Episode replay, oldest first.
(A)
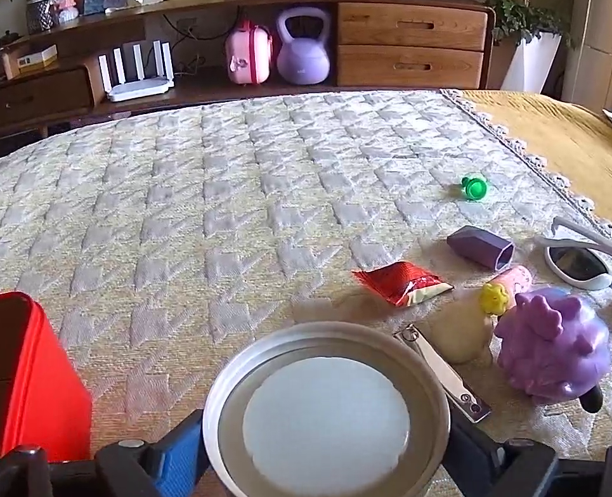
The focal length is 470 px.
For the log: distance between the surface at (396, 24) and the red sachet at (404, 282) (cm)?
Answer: 140.2
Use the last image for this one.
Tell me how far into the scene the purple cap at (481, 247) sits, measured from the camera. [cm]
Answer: 26.4
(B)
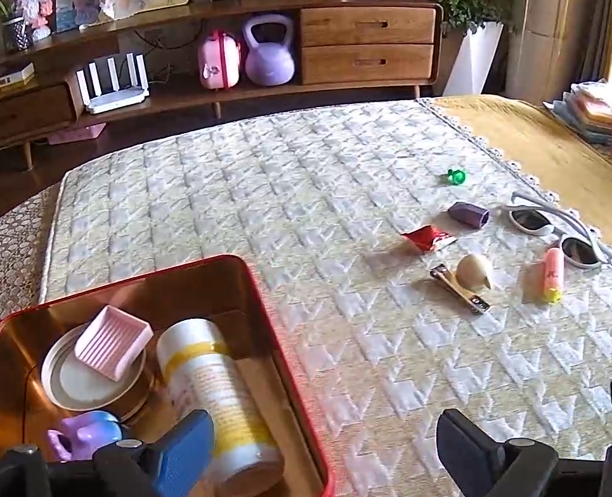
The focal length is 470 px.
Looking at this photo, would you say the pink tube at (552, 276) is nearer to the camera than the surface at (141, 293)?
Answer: No.
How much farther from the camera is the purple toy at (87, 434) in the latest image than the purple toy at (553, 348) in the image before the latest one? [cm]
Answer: 4.7
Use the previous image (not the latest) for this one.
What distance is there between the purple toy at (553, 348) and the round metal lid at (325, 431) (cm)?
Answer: 9.9
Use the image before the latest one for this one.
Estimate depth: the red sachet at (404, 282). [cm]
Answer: 22.6
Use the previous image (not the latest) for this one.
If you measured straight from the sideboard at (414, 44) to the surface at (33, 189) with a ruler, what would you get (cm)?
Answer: 136.4
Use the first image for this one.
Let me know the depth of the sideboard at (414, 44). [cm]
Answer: 143.0
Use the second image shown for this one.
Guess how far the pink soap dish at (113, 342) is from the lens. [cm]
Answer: 29.0
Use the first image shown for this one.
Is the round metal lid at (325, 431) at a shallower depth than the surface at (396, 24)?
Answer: Yes.
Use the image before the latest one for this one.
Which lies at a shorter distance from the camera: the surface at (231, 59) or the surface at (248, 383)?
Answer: surface at (248, 383)
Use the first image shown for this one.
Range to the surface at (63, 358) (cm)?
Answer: 17.5
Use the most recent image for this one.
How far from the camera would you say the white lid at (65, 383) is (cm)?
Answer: 27.3
